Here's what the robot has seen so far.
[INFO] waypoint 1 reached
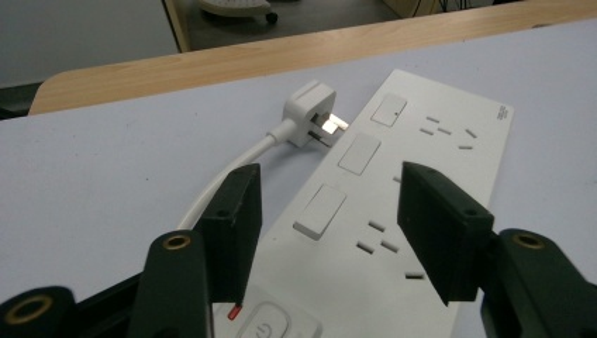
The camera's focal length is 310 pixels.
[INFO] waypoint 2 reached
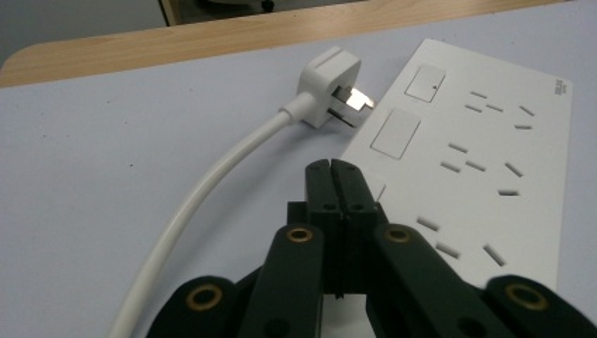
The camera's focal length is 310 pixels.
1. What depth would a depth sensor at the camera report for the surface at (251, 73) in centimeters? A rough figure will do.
21 cm
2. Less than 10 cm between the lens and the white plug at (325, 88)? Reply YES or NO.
NO
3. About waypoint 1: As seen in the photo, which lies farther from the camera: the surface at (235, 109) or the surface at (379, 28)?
the surface at (379, 28)
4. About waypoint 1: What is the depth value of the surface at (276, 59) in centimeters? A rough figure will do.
32 cm
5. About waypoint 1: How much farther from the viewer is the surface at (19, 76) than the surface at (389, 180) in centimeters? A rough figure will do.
104 cm
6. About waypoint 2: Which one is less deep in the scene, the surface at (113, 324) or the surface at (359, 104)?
the surface at (113, 324)
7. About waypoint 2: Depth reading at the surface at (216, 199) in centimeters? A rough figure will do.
15 cm
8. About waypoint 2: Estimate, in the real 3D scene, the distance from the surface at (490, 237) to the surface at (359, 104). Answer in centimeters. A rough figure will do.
8 cm
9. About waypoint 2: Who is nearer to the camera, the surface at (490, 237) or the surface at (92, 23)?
the surface at (490, 237)
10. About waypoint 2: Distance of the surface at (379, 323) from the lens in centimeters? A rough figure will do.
7 cm
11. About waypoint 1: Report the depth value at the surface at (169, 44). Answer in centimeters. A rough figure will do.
127 cm
